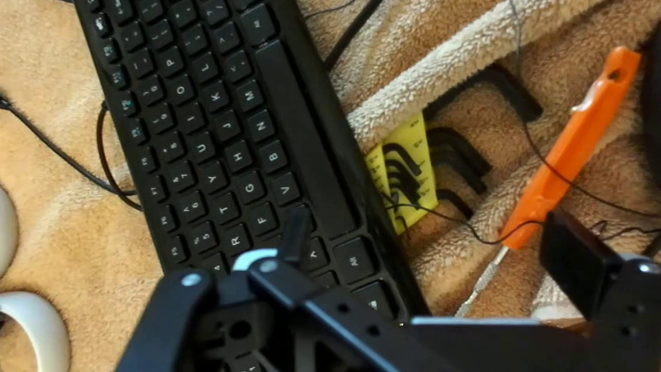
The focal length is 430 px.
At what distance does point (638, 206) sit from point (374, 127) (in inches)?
5.25

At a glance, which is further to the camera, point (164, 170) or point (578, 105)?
point (164, 170)

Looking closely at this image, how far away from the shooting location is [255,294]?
0.111 meters

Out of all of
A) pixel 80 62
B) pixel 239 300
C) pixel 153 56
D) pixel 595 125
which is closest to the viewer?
pixel 239 300

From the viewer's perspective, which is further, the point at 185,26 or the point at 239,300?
the point at 185,26

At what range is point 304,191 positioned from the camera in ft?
0.758

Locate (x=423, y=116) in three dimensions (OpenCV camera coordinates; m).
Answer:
(0.051, -0.038, 0.233)

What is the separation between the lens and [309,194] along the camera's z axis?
0.227 metres

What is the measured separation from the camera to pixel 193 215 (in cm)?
24.8

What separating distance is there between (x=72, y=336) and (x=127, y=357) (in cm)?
30.3

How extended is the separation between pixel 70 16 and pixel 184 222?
19.6 centimetres

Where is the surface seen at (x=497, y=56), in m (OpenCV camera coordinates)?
(0.081, -0.063, 0.206)

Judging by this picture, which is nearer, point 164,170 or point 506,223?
point 506,223

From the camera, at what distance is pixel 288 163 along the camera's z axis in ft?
0.763

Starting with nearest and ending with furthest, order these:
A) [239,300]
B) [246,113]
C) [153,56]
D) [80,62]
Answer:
[239,300] < [246,113] < [153,56] < [80,62]

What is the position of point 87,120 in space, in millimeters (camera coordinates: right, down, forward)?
(-176, -48, 318)

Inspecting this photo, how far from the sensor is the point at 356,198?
22.3 cm

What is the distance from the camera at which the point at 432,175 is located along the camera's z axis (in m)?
0.228

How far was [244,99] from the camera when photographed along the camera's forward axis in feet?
0.793

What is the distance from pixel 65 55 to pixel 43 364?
8.80 inches

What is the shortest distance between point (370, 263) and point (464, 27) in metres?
0.127

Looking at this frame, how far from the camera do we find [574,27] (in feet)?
0.689

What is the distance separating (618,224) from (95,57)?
312mm
